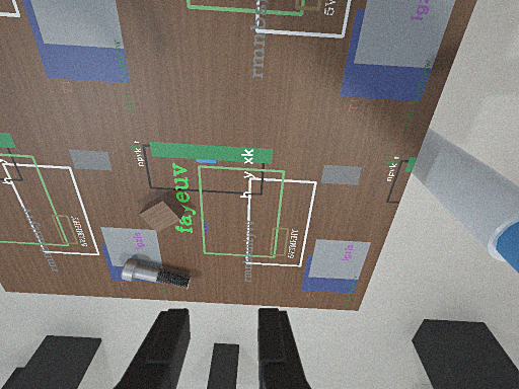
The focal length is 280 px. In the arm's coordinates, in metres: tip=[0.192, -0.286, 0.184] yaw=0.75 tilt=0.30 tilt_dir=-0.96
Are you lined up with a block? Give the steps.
Block: pixel (162, 212)
Going straight down, the gripper lands at: (252, 123)
Gap right in the image ≈ -0.110 m
Gap up in the image ≈ -0.106 m
Image right, in the arm's axes = (cos(yaw), sin(yaw)) = (cos(0.75), sin(0.75)) = (0.732, 0.682)
Image up, in the arm's axes = (-sin(yaw), cos(yaw)) = (-0.682, 0.732)
Move = gap right × image right + gap up × image up = -0.110 × (0.732, 0.682) + (-0.106) × (-0.682, 0.732) = (-0.008, -0.153) m
Goal = tip + move = (0.192, -0.286) + (-0.008, -0.153) = (0.184, -0.439) m
Length of the move = √((-0.008)² + (-0.153)²) = 0.153 m
Lined up (within 0.02 m)? 0.153 ≥ 0.02, so no
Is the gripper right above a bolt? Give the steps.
Bolt: pixel (152, 274)
Going straight down, the gripper lands at: (252, 123)
Gap right in the image ≈ -0.144 m
Gap up in the image ≈ -0.220 m
Image right, in the arm's axes = (cos(yaw), sin(yaw)) = (cos(0.75), sin(0.75)) = (0.732, 0.682)
Image up, in the arm's axes = (-sin(yaw), cos(yaw)) = (-0.682, 0.732)
Move = gap right × image right + gap up × image up = -0.144 × (0.732, 0.682) + (-0.220) × (-0.682, 0.732) = (0.045, -0.259) m
Goal = tip + move = (0.192, -0.286) + (0.045, -0.259) = (0.237, -0.545) m
Length of the move = √(0.045² + (-0.259)²) = 0.263 m
Lined up (within 0.02 m)? 0.263 ≥ 0.02, so no
